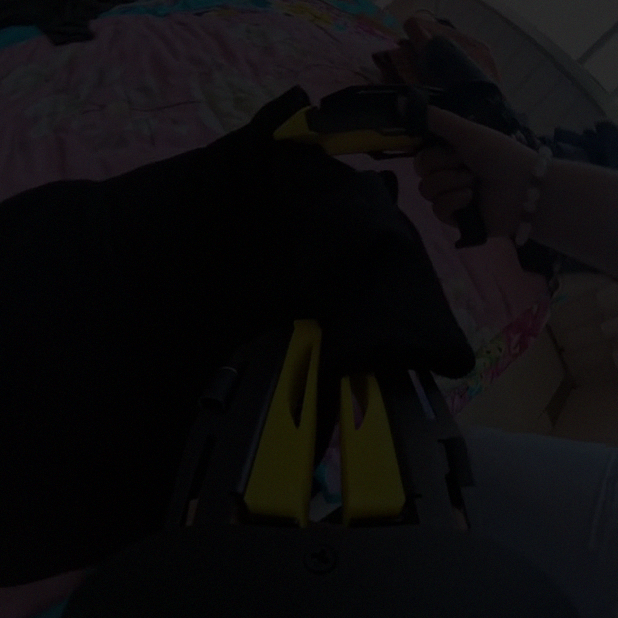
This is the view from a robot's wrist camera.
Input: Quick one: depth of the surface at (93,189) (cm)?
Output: 25.6
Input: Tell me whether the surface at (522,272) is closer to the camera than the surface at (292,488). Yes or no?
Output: No.
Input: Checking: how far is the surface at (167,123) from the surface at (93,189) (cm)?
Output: 17.7
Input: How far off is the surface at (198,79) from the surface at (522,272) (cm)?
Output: 69.0
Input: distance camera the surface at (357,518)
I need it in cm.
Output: 5.8
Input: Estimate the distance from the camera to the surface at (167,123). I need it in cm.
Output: 36.4
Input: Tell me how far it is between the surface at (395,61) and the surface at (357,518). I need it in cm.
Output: 76.9
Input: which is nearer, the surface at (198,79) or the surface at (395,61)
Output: surface at (198,79)
